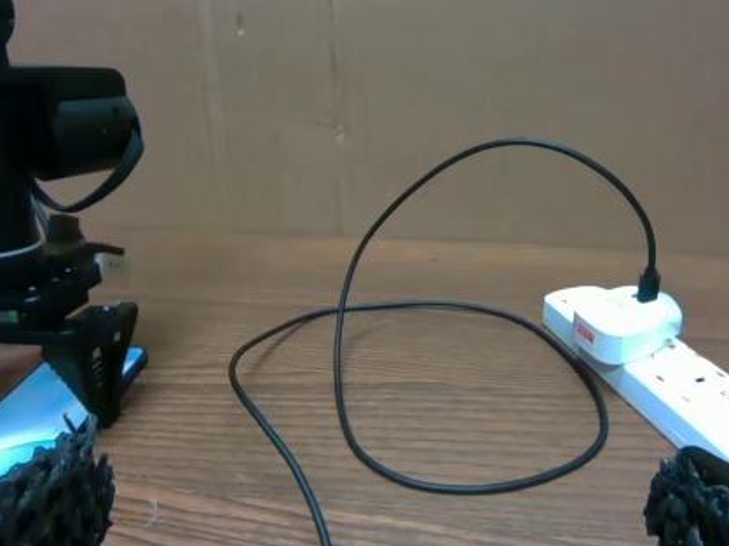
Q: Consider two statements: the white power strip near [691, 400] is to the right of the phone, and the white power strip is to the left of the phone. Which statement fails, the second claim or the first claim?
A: the second claim
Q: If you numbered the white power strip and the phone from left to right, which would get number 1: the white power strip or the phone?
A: the phone
